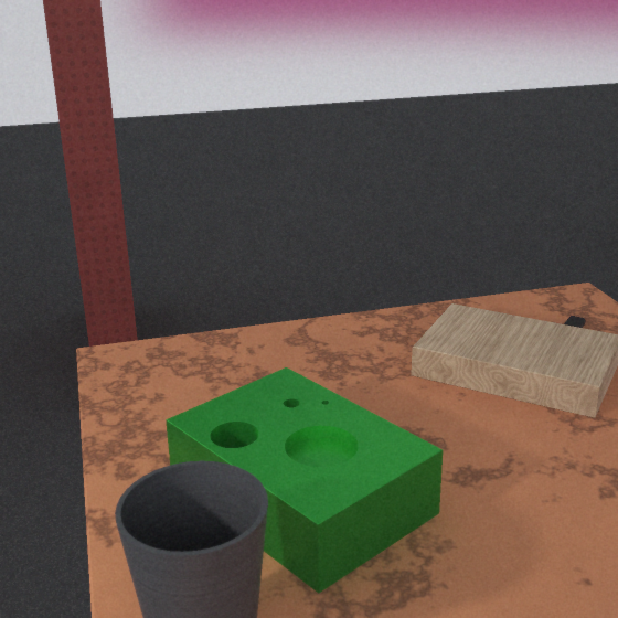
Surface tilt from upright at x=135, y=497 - 8 degrees
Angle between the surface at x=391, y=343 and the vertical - 90 degrees
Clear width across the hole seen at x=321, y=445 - 5.1 cm
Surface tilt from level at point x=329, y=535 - 90 degrees
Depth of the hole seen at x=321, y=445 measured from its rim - 1.1 cm
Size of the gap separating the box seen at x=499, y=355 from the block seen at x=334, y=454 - 13.6 cm
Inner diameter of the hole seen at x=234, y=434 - 3.5 cm
